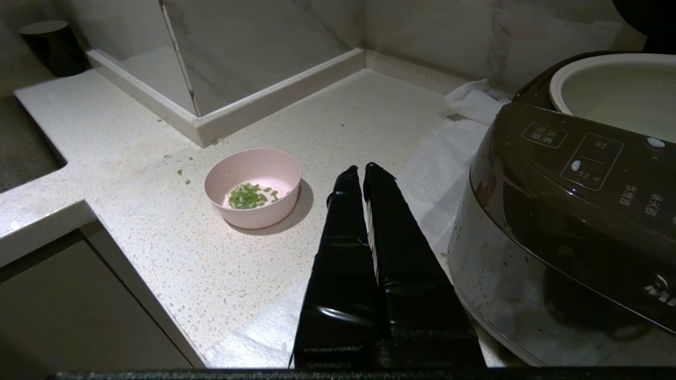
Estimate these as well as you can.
Query: Of the two upright gridlines in a rule-of-thirds overlay, which one, left or right, is more distant from the dark rice cooker?
Result: Left
Query: Taking x to grow rightward, would the offset dx = x_object - x_centre for the dark rice cooker be negative or positive?
Result: Positive
